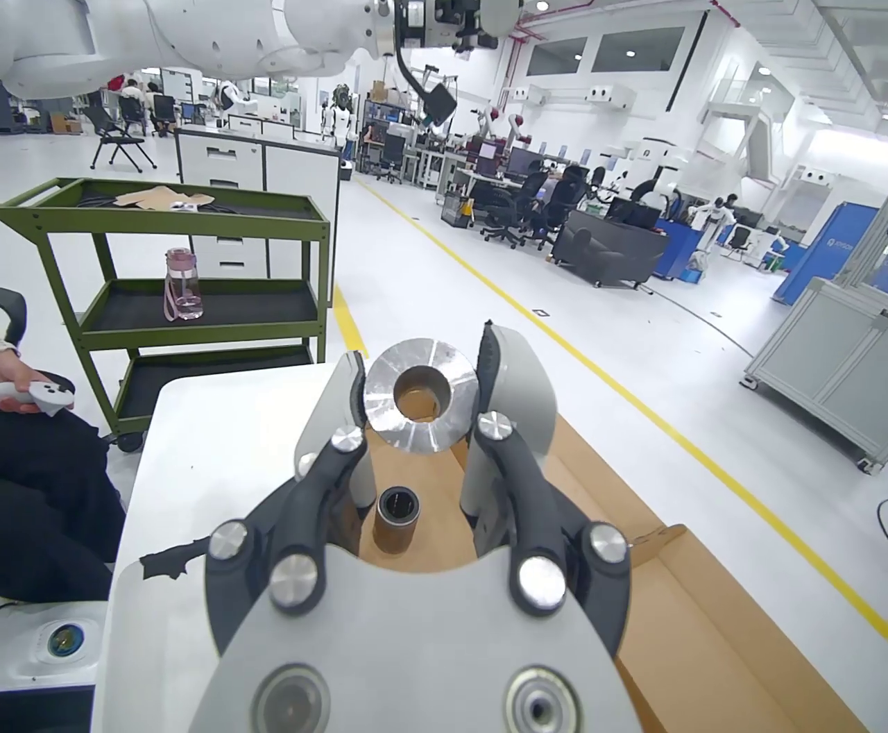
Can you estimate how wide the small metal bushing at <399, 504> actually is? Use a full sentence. The small metal bushing at <399, 504> is roughly 46 mm across.
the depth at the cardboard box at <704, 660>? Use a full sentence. The cardboard box at <704, 660> is at a depth of 323 mm.
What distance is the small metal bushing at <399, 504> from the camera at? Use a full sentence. The estimated depth of the small metal bushing at <399, 504> from the camera is 403 mm.
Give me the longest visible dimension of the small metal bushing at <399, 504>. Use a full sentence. In the real world, the longest dimension of the small metal bushing at <399, 504> is about 82 mm.
